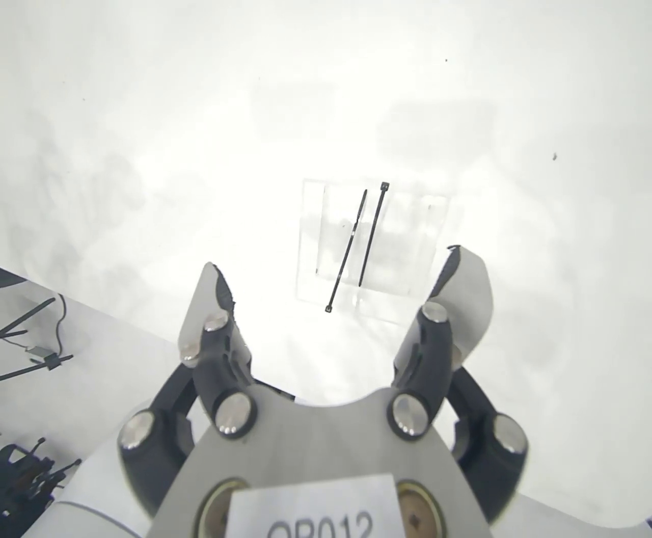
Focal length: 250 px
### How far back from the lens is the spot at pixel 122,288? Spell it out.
thirty centimetres

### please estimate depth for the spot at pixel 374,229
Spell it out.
nineteen centimetres

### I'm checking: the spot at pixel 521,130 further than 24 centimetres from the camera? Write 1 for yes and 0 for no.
0

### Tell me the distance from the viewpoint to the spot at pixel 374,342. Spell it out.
twenty-two centimetres

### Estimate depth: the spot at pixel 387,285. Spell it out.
twenty centimetres

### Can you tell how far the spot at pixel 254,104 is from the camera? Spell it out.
nineteen centimetres

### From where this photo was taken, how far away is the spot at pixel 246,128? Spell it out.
nineteen centimetres

